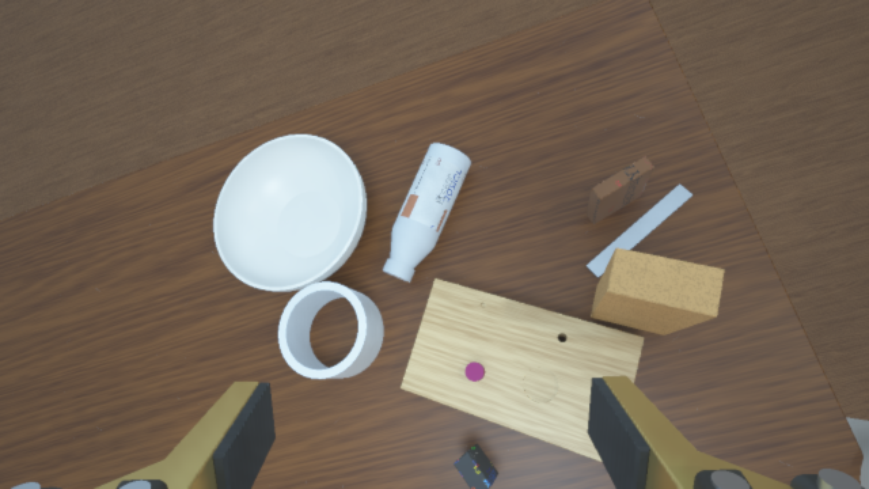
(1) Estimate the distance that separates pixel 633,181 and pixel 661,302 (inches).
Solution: Around 5.5 inches
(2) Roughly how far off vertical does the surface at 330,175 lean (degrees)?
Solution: Around 58 deg
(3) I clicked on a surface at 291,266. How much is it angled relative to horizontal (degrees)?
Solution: Around 28 deg
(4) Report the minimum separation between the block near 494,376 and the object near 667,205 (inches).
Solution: Around 1.8 inches
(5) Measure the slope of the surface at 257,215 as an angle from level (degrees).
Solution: Around 33 deg
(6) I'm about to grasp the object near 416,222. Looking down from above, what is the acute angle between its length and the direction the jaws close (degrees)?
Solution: Around 65 deg
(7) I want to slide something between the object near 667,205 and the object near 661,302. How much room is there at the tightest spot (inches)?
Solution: Around 0.3 inches
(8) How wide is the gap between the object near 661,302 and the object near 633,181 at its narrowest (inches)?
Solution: Around 2.4 inches
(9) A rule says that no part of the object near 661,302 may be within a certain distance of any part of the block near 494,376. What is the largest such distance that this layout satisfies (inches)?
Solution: Around 0.3 inches
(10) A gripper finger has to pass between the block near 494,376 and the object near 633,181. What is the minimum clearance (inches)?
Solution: Around 3.8 inches
